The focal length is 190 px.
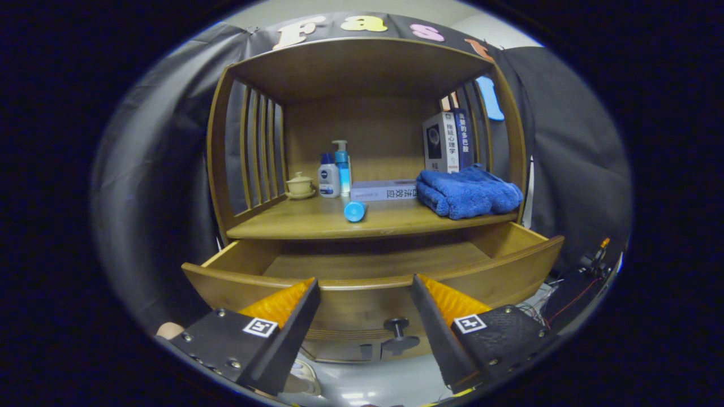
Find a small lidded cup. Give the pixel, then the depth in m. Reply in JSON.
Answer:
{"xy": [300, 185], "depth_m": 0.494}

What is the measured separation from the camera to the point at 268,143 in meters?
0.448

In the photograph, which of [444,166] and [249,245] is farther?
[444,166]

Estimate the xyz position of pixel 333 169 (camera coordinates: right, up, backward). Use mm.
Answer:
(-94, 130, -486)

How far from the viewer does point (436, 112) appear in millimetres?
533

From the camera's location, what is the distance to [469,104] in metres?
0.342

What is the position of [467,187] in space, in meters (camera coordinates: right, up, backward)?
(0.161, 0.044, -0.267)

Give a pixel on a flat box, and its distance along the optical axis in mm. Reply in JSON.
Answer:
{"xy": [384, 190], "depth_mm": 439}

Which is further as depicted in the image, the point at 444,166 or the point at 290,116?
the point at 290,116

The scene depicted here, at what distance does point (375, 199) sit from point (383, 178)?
18.3 centimetres

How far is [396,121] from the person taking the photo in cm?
54.3

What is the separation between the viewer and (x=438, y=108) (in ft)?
1.701

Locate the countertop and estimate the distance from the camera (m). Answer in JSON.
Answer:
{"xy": [317, 223], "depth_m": 0.301}

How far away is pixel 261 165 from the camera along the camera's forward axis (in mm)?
418

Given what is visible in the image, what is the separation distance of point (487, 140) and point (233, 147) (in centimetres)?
86.6

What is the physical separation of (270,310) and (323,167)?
45.7cm

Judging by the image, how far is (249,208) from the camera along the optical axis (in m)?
0.353

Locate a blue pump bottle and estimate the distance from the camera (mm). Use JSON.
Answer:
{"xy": [342, 164], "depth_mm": 501}

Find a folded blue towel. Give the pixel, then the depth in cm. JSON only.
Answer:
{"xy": [468, 193], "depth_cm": 25.8}

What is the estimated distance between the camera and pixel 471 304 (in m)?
0.087

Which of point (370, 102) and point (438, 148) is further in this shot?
point (370, 102)

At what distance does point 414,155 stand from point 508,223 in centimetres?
39.9

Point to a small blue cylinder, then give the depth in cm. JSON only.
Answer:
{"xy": [355, 212], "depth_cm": 28.9}
